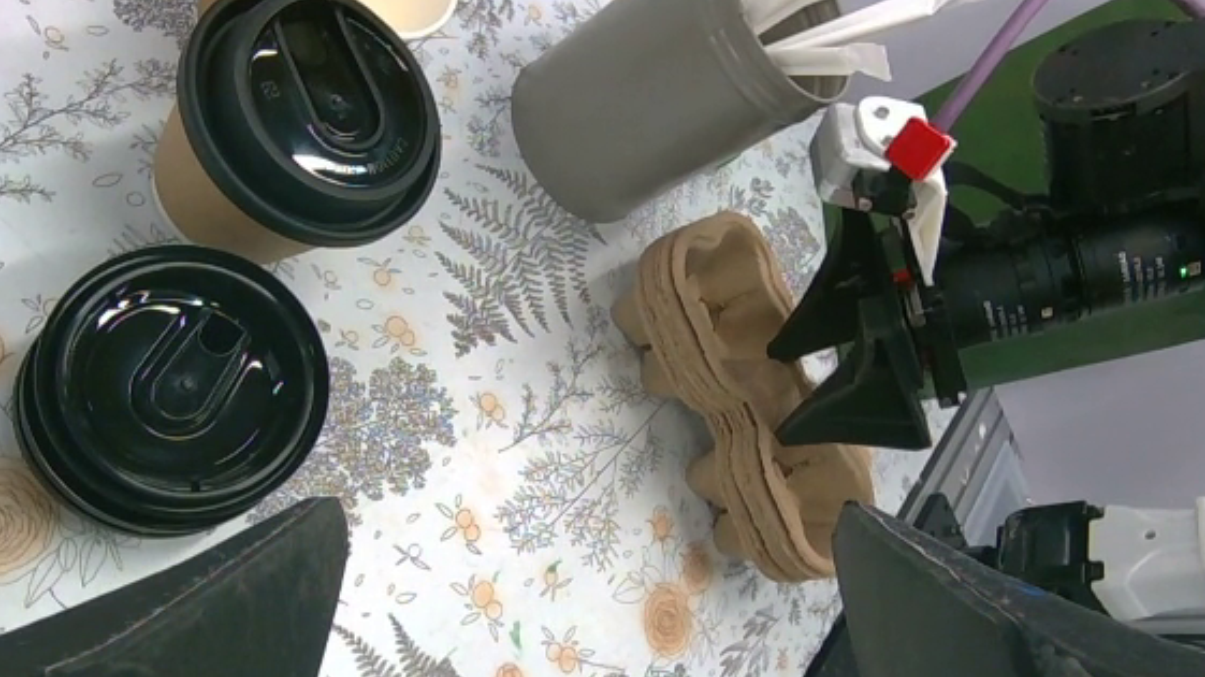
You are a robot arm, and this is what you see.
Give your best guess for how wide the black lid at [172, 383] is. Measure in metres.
0.096

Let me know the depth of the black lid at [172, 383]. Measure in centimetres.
28.2

